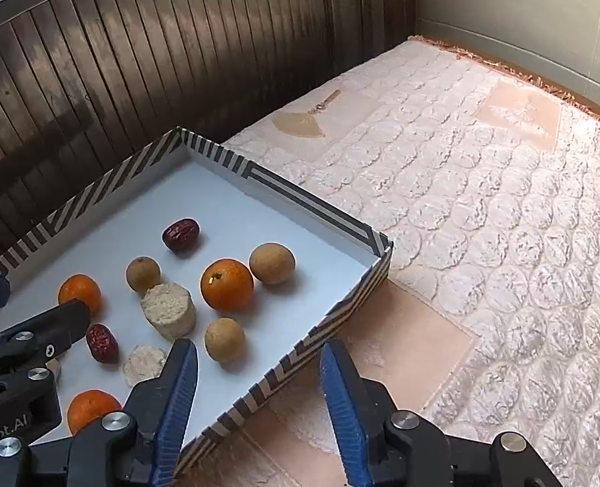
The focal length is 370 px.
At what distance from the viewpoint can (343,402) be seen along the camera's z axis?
89mm

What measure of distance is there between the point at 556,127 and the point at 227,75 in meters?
0.43

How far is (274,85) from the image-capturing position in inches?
21.26

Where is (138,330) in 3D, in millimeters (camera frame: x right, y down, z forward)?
(-106, 58, 224)

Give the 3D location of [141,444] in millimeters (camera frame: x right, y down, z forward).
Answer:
(-33, 44, 66)

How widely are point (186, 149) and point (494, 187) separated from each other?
0.28 meters

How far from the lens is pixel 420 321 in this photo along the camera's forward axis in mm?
219

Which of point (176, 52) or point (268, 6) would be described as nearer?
point (176, 52)

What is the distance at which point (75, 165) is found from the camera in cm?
34.9

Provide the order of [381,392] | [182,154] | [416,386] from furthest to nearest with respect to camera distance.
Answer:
[182,154] > [416,386] > [381,392]

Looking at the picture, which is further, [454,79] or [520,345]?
[454,79]

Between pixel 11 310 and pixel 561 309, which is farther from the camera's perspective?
pixel 11 310

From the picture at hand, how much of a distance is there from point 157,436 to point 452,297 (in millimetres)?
206

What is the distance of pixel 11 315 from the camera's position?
23.5 centimetres

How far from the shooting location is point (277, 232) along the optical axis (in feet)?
0.89

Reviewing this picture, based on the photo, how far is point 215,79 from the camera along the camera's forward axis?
45.0 centimetres

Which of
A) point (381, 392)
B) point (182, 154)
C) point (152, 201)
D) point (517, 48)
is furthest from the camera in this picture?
point (517, 48)

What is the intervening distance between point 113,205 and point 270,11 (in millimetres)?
363

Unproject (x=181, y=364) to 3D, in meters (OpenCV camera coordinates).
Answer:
(-0.033, 0.035, 0.098)

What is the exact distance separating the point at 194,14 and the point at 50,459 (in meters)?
0.46

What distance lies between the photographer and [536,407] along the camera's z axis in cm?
17.4

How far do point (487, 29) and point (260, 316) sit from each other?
70.4 cm

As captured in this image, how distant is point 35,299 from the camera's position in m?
0.24
